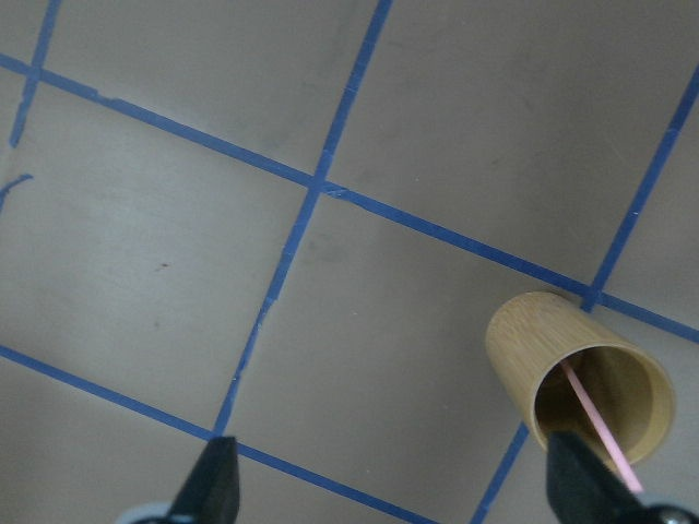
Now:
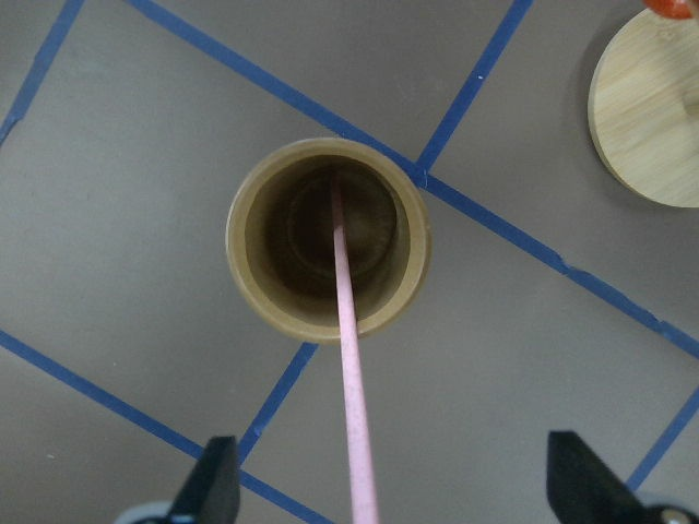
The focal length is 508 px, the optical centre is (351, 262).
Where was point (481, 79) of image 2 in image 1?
[636, 214]
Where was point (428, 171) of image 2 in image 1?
[602, 290]
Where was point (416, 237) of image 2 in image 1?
[662, 394]
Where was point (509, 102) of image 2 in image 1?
[661, 228]
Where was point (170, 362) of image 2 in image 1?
[411, 463]
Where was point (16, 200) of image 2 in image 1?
[277, 358]
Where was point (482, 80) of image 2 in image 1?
[637, 214]
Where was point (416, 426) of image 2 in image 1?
hidden
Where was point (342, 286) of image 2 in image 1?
[601, 427]
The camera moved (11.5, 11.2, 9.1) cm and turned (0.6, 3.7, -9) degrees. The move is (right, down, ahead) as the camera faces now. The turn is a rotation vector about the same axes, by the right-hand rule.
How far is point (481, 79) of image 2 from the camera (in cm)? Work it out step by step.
Match in image 1: (636, 214)
Lens distortion: small
Without the rotation = (636, 214) rotated by (-0.6, -3.7, 9) degrees = (598, 262)
Shift in y = 262 - 79 = 183 px
Pixels from centre = 262 - 262 = 0 px
Depth = (focal length * move down - pixels from centre * move ahead) / shift = (508 * 11.2 - 0 * 9.1) / 183 = (5689.6 - 0) / 183 = 5689.6 / 183 = 31.1 cm
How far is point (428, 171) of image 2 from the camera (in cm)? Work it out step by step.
Match in image 1: (602, 290)
Lens distortion: small
Without the rotation = (602, 290) rotated by (-0.6, -3.7, 9) degrees = (555, 330)
Shift in y = 330 - 171 = 159 px
Pixels from centre = 330 - 262 = 68 px
Depth = (focal length * move down - pixels from centre * move ahead) / shift = (508 * 11.2 - 68 * 9.1) / 159 = (5689.6 - 618.8) / 159 = 5070.8 / 159 = 31.9 cm
